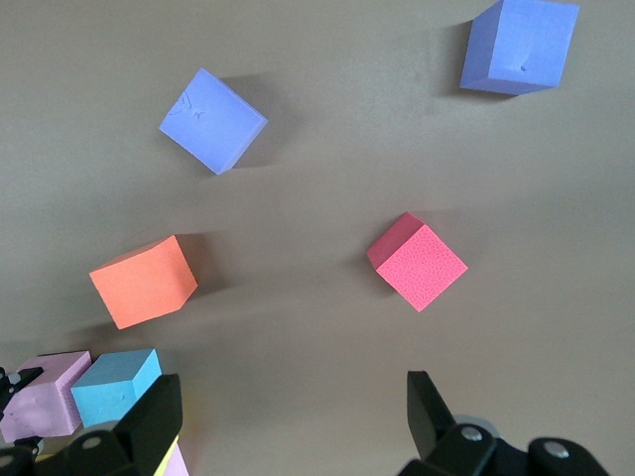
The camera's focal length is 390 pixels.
I need to center on the orange block at [149, 282]. Shift left or right? Tell me briefly. From what I can see, left.
In the gripper frame, what is the left/right and up/down move toward the red block at [409, 257]? Tell me briefly. Approximately 9.2 centimeters right and 2.3 centimeters up.
Q: Based on the wrist camera image, which vertical direction must the end effector shift to point directly at the cube at [519, 42]? Tell me briefly. Nudge it up.
What vertical correction in the tool frame aligns the tool tip with the orange block at [149, 282]? Tell me briefly. Shift 0.1 centimeters up to line up.
Should the hand be moved left or right to match up with the cube at [519, 42]? Tell me briefly. Easy: right.
Determine whether the light blue block at [120, 377] is within 18 centimeters of the end-effector fingertips. No.
How much does the wrist need to advance for the fingertips to be even with the orange block at [149, 282]? Tell me briefly. About 18.1 centimeters along the axis.
